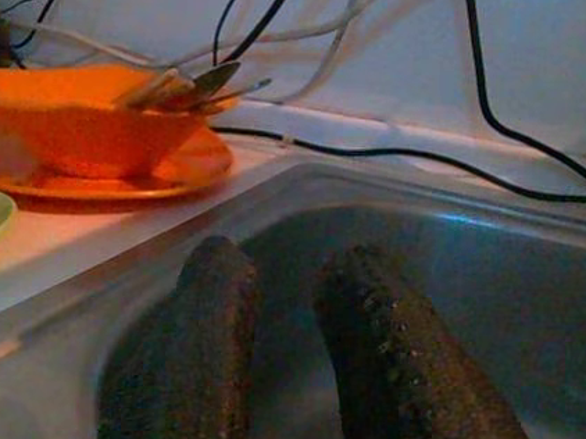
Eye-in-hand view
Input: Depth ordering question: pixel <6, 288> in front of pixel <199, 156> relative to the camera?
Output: yes
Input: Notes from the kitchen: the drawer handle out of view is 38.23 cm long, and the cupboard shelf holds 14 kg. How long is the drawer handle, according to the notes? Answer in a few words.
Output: 38.23 cm
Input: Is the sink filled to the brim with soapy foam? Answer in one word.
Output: No
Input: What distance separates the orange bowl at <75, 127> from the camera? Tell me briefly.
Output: I'd say 32.4 cm.
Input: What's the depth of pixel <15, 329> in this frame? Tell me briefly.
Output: Roughly 20.4 cm.
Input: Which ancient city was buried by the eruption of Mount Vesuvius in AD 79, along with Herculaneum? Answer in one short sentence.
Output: Pompeii was buried by the eruption.
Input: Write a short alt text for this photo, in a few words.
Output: Dark gripper fingers over a metal sink
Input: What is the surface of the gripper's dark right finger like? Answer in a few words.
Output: Bumpy, with small raised dots
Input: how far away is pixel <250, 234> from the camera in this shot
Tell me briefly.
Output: About 34.2 cm from the camera.
